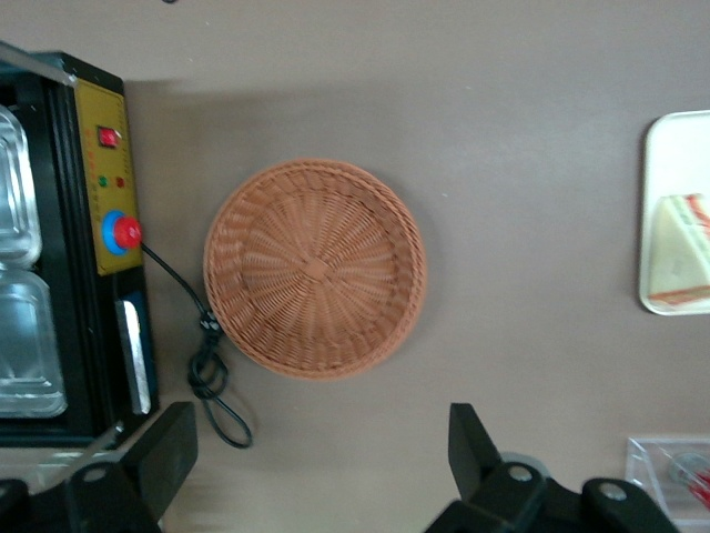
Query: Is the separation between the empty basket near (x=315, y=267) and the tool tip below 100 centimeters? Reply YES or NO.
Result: YES
